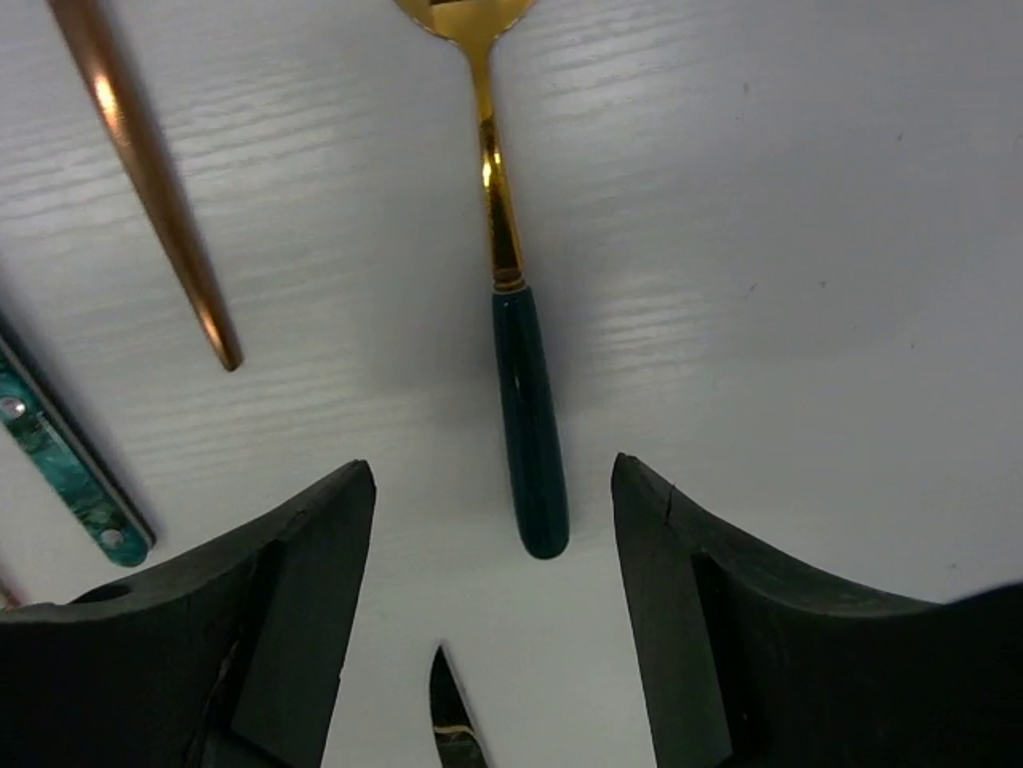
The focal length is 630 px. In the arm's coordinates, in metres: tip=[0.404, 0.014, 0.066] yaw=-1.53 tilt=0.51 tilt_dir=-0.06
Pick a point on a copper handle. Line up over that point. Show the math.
Copper handle: pixel (152, 176)
Going straight down, the gripper lands at: (490, 415)
Gap right in the picture ≈ -0.076 m
Gap up in the picture ≈ 0.066 m
Picture right, in the arm's axes = (cos(yaw), sin(yaw)) = (cos(-1.53), sin(-1.53)) = (0.041, -0.999)
Picture up, in the arm's axes = (-sin(yaw), cos(yaw)) = (0.999, 0.041)
Move = gap right · picture right + gap up · picture up = -0.076 · (0.041, -0.999) + 0.066 · (0.999, 0.041) = (0.063, 0.079) m
Goal = tip + move = (0.404, 0.014) + (0.063, 0.079) = (0.467, 0.093) m
Length of the move = √(0.063² + 0.079²) = 0.101 m
Lined up to begin with (within 0.02 m)? 0.101 ≥ 0.02, so no
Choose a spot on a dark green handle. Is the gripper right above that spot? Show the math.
Dark green handle: pixel (528, 432)
Going straight down, the gripper lands at: (490, 415)
Gap right in the picture ≈ 0.010 m
Gap up in the picture ≈ -0.002 m
Picture right, in the arm's axes = (cos(yaw), sin(yaw)) = (cos(-1.53), sin(-1.53)) = (0.041, -0.999)
Picture up, in the arm's axes = (-sin(yaw), cos(yaw)) = (0.999, 0.041)
Move = gap right · picture right + gap up · picture up = 0.010 · (0.041, -0.999) + (-0.002) · (0.999, 0.041) = (-0.002, -0.010) m
Goal = tip + move = (0.404, 0.014) + (-0.002, -0.010) = (0.402, 0.004) m
Length of the move = √((-0.002)² + (-0.010)²) = 0.010 m
Lined up (within 0.02 m)? 0.010 < 0.02, so yes
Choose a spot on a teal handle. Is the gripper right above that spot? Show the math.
Teal handle: pixel (64, 464)
Going straight down, the gripper lands at: (490, 415)
Gap right in the picture ≈ -0.117 m
Gap up in the picture ≈ -0.008 m
Picture right, in the arm's axes = (cos(yaw), sin(yaw)) = (cos(-1.53), sin(-1.53)) = (0.041, -0.999)
Picture up, in the arm's axes = (-sin(yaw), cos(yaw)) = (0.999, 0.041)
Move = gap right · picture right + gap up · picture up = -0.117 · (0.041, -0.999) + (-0.008) · (0.999, 0.041) = (-0.013, 0.117) m
Goal = tip + move = (0.404, 0.014) + (-0.013, 0.117) = (0.391, 0.131) m
Length of the move = √((-0.013)² + 0.117²) = 0.118 m
Lined up (within 0.02 m)? 0.118 ≥ 0.02, so no
